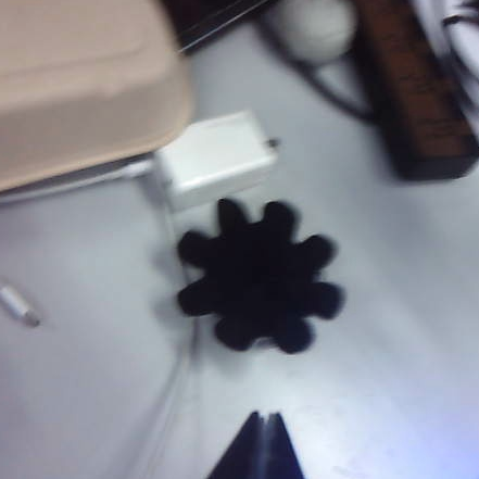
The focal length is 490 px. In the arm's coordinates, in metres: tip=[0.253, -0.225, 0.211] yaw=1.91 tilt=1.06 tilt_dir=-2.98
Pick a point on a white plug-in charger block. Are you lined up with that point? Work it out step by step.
White plug-in charger block: pixel (221, 156)
Going straight down, the gripper lands at: (179, 473)
Error right in the picture: about -0.005 m, after correcting for the viewing angle (in raw pixels, the point is right of the landing spot)
Error up in the picture: about 0.170 m
Picture right, in the arm's axes = (cos(yaw), sin(yaw)) = (cos(1.91), sin(1.91)) = (-0.333, 0.943)
Picture up, in the arm's axes = (-sin(yaw), cos(yaw)) = (-0.943, -0.333)
Move = error right * picture right + error up * picture up = -0.005 * (-0.333, 0.943) + 0.170 * (-0.943, -0.333) = (-0.159, -0.061) m
New position = tip + move = (0.253, -0.225) + (-0.159, -0.061) = (0.094, -0.286) m
Length of the move = sqrt((-0.159)^2 + (-0.061)^2) = 0.170 m
Lined up (within 0.02 m)? 0.170 >= 0.02, so no
